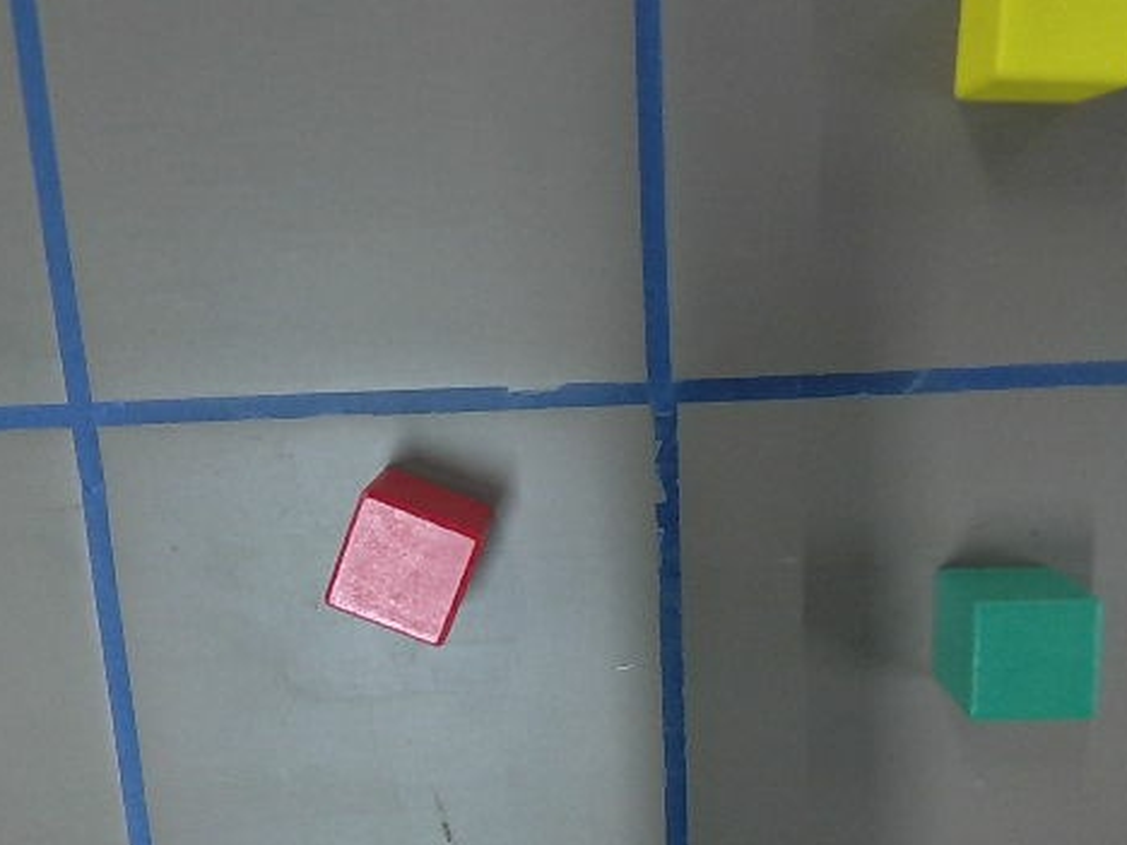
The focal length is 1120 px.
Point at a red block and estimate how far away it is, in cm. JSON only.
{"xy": [412, 542], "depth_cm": 42.1}
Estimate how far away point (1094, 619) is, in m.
0.42
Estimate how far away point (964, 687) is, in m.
0.44
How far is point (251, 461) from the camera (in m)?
0.47
